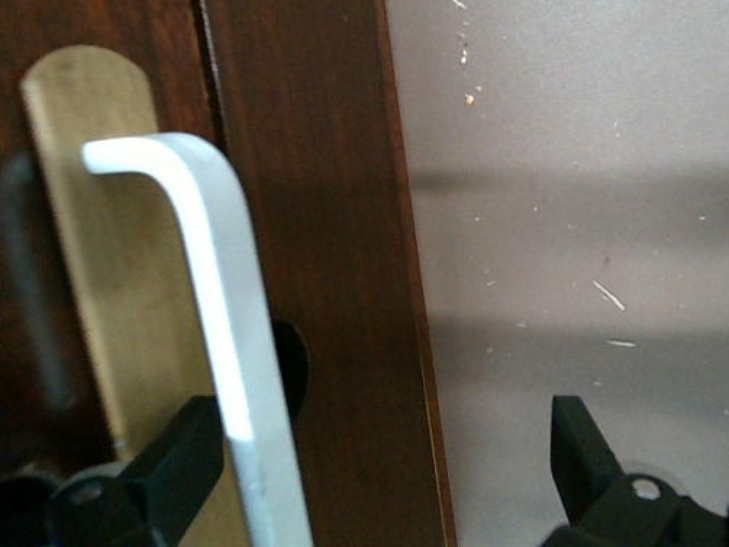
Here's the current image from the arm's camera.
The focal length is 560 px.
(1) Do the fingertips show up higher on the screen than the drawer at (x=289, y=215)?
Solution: no
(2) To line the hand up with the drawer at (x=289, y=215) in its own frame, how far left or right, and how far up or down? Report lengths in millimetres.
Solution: left 34mm, up 56mm
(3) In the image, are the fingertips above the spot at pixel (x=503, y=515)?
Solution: yes
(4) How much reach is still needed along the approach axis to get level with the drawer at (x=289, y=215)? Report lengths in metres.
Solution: approx. 0.030m
